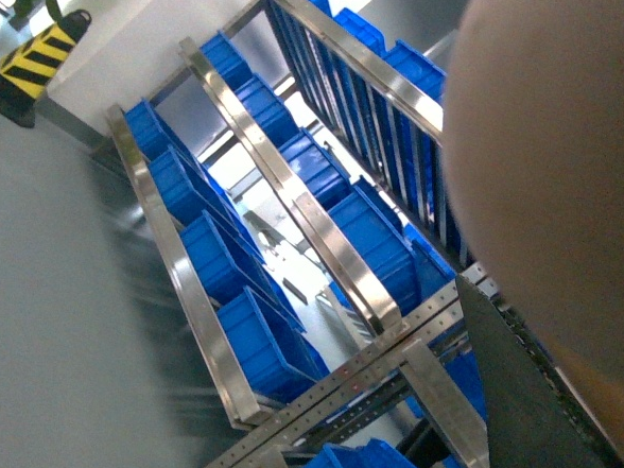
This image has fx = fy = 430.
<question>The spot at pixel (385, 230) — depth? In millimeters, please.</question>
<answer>about 1528 mm</answer>
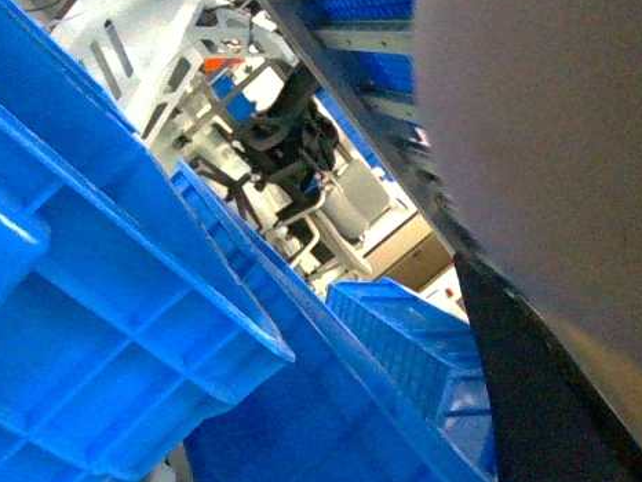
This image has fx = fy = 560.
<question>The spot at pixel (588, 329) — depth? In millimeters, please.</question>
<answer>about 77 mm</answer>
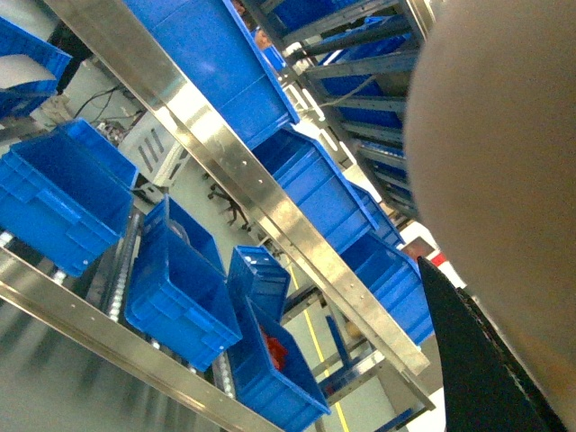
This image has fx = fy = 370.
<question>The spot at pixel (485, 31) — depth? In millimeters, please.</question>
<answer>about 58 mm</answer>
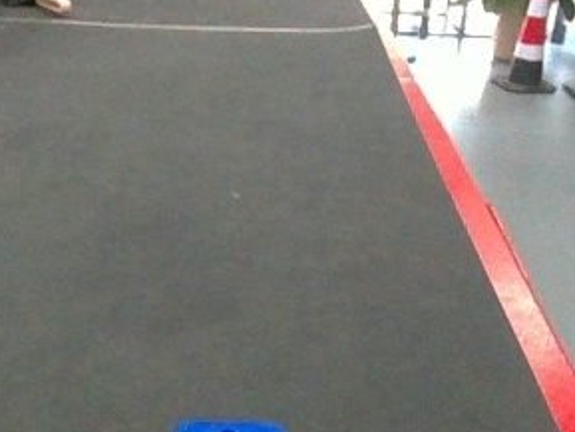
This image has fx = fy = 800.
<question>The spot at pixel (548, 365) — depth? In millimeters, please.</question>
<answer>about 509 mm</answer>
